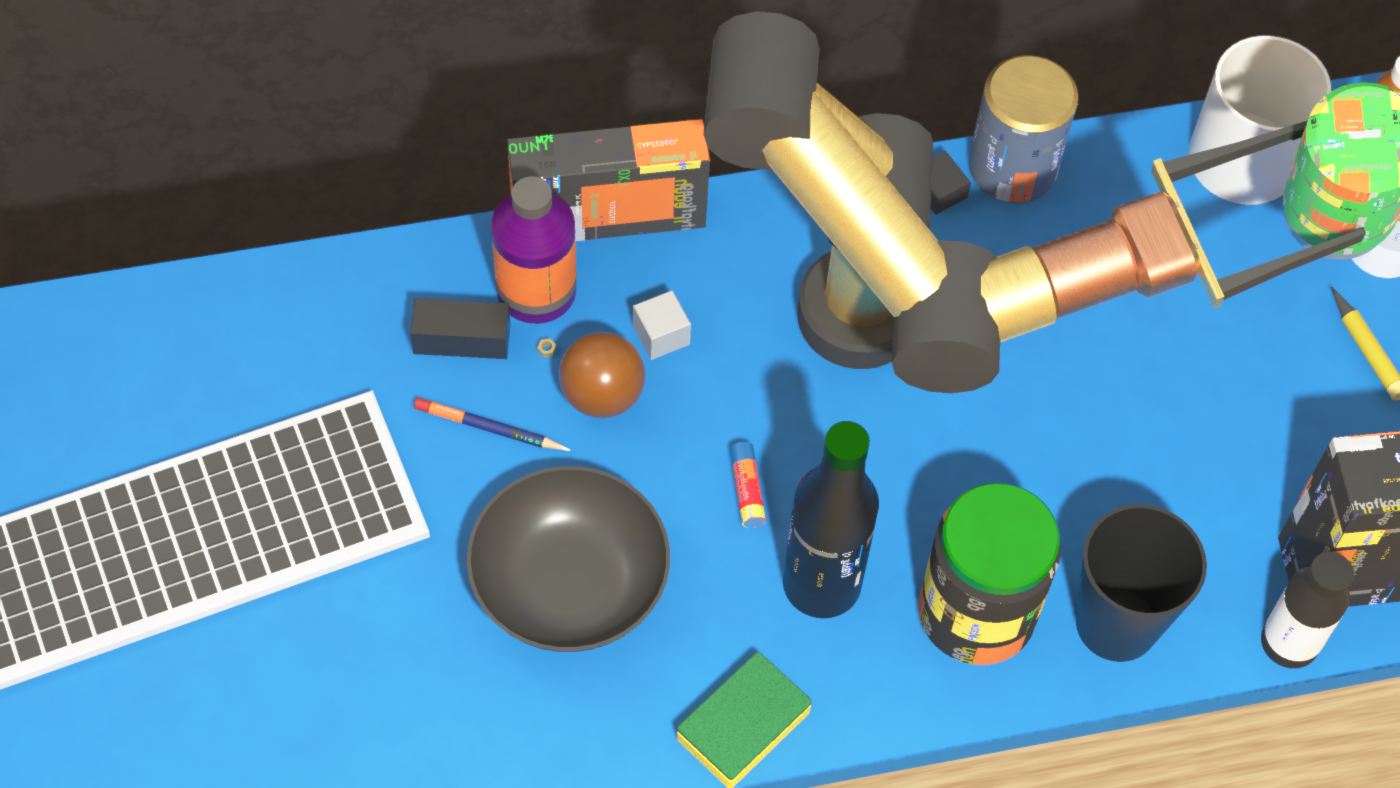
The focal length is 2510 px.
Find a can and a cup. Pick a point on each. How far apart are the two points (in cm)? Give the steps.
Can: pixel (1022, 128), depth: about 196.8 cm
Cup: pixel (1137, 578), depth: about 187.8 cm
Difference in the image plane: about 35.4 cm
Depth difference = 196.8 - 187.8 = 9.0 cm
Total distance = sqrt(difference in the image plane^2 + depth difference^2) = sqrt(35.4^2 + 9.0^2) = 36.5 cm
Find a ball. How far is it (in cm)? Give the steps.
Position in the image: (602, 375)
Opposite edges: (559, 375), (644, 375)
Size in the image = 644 - 559 = 85 px
Actual size: about 6.5 cm
Depth = focal length * actual size / size in the image = 2510 * 6.5 / 85 = 191.9 cm
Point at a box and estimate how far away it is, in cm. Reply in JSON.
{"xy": [622, 176], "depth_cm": 195.8}
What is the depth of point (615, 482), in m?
1.886
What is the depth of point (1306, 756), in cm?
252.2
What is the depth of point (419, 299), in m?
1.962
